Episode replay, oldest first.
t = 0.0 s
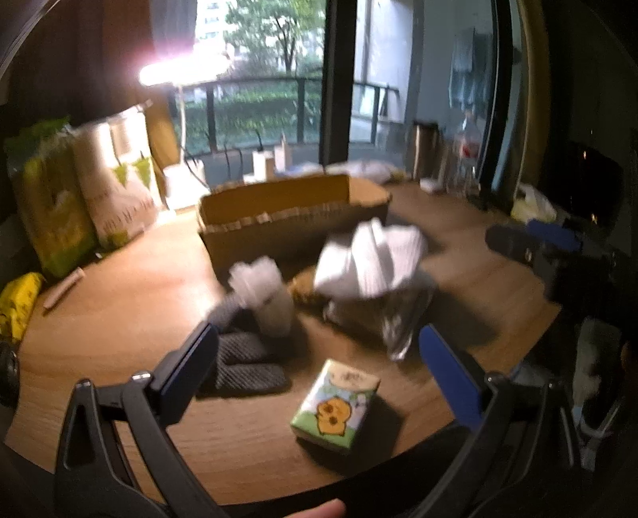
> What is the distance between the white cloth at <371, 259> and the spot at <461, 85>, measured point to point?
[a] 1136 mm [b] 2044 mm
[b] 2044 mm
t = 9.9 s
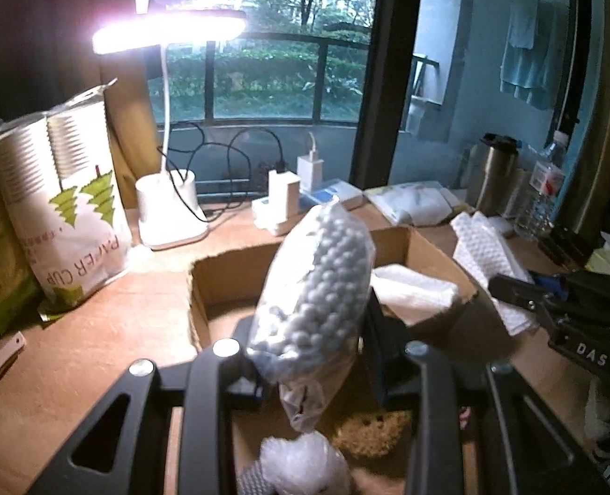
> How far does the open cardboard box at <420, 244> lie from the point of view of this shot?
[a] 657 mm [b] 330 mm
[b] 330 mm
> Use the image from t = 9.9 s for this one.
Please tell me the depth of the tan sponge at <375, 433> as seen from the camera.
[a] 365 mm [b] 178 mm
[b] 178 mm
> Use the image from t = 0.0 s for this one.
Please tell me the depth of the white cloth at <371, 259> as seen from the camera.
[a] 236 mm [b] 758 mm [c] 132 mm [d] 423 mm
[a] 236 mm
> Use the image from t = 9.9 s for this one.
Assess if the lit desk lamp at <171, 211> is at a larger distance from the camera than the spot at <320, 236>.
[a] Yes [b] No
[a] Yes
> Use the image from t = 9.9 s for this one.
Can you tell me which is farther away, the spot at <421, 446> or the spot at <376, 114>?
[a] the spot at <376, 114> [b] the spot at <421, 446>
[a] the spot at <376, 114>
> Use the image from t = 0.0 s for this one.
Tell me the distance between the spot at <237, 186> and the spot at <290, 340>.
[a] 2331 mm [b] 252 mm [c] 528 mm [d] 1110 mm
[b] 252 mm
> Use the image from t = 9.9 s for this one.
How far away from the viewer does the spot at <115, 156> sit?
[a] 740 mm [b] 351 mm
[b] 351 mm
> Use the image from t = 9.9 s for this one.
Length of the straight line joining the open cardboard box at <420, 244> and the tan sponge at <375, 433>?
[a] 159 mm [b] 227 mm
[b] 227 mm
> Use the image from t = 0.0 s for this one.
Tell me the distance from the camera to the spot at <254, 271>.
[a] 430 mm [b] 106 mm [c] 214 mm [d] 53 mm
[c] 214 mm
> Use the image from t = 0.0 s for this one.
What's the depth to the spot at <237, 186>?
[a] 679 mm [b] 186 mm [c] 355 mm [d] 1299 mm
[c] 355 mm
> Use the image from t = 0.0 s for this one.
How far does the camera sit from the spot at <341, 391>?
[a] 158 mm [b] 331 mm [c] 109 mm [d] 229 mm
[a] 158 mm
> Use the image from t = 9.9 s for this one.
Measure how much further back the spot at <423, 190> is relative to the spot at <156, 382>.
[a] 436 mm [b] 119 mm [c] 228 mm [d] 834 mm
[a] 436 mm
